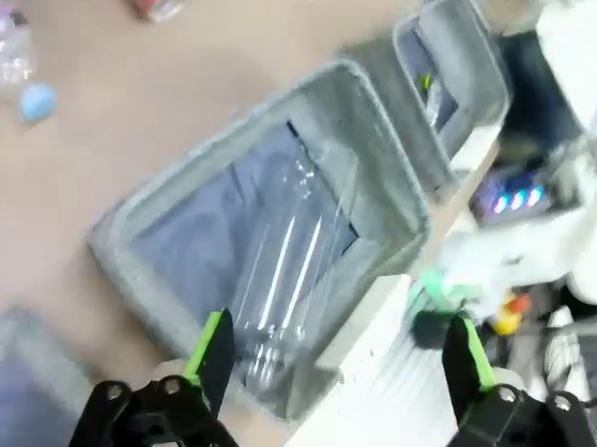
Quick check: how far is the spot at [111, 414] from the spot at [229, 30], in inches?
Straight line: 16.8in.
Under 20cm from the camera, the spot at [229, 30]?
Nope
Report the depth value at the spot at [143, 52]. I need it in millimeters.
It's roughly 351mm from the lens.
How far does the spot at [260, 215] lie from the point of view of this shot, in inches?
15.6in from the camera.
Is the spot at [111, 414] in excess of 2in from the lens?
Yep
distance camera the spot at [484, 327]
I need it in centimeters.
It's roughly 82.8cm from the lens.
